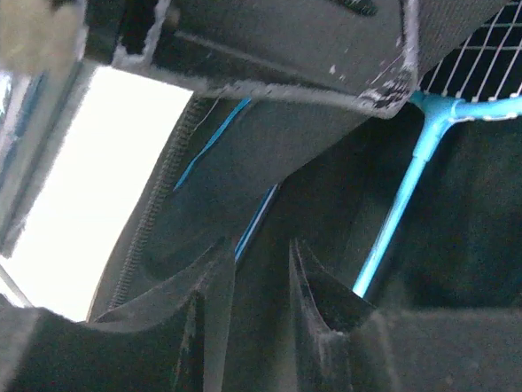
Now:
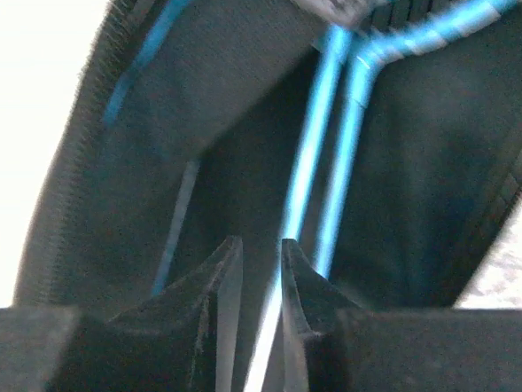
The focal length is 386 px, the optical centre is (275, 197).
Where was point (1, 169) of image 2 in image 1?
[111, 152]
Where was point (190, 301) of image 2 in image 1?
on the gripper
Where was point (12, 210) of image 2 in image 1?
[115, 187]
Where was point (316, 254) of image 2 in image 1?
[364, 265]
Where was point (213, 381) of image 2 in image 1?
on the gripper
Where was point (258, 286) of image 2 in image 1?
hidden
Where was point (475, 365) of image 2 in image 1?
on the gripper
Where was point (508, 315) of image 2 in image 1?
on the gripper
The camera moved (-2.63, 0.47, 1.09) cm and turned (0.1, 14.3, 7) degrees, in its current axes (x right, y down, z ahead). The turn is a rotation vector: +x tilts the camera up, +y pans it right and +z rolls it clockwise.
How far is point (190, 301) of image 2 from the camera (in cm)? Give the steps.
Match in image 1: it moves with the camera, so can't triangulate
Depth by eye ≈ 8.4 cm
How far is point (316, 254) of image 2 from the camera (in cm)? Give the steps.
Match in image 1: (364, 265)
Lens distortion: small
With the camera's turn undone = (364, 265) rotated by (-0.1, -14.3, -7) degrees = (274, 259)
Parallax in x = 274 − 316 = -42 px
Pixels from centre = 274 − 275 = -1 px
Depth = (focal length × move right − pixels from centre × move ahead) / parallax = (386 × (-2.63) − (-1) × 1.09) / (-42) = (-1015.18 − (-1.09)) / (-42) = -1014.09 / (-42) = 24.1 cm
